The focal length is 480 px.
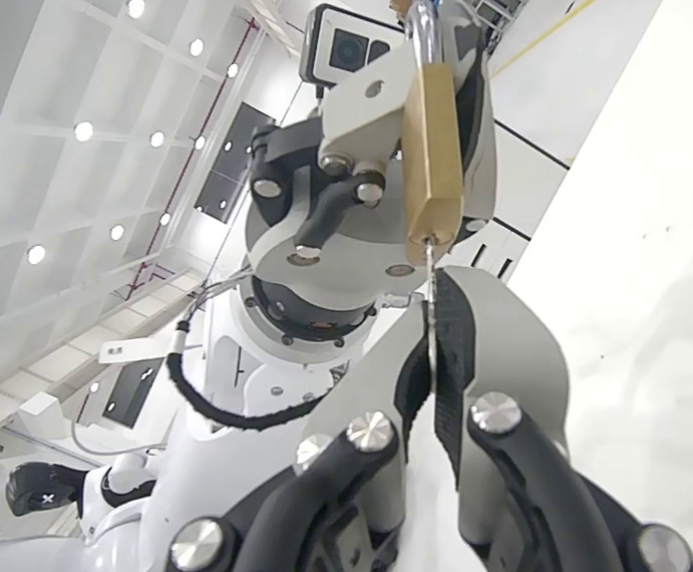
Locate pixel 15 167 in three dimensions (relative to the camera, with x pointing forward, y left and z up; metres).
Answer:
(4.563, 2.918, 1.067)

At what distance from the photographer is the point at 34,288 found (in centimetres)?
550.8

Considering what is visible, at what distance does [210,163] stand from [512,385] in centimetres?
705.9

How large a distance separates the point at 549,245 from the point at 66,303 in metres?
6.585

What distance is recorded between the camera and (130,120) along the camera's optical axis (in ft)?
18.942

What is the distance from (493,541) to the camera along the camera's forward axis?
3.23 inches

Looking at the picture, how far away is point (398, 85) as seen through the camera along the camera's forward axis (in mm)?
123

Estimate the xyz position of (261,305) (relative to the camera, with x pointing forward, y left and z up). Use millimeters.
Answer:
(245, 39, -9)

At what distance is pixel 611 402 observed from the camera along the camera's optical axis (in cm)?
28.7

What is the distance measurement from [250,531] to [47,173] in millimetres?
5764

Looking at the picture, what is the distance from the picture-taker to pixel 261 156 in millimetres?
157

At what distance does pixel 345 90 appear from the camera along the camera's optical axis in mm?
138

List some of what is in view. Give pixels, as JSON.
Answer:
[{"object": "key", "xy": [430, 272]}]

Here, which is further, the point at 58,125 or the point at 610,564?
the point at 58,125

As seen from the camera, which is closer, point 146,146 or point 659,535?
point 659,535

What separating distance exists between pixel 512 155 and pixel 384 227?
7.074ft

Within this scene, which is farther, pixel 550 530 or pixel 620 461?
pixel 620 461

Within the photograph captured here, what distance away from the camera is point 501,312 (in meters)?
0.100
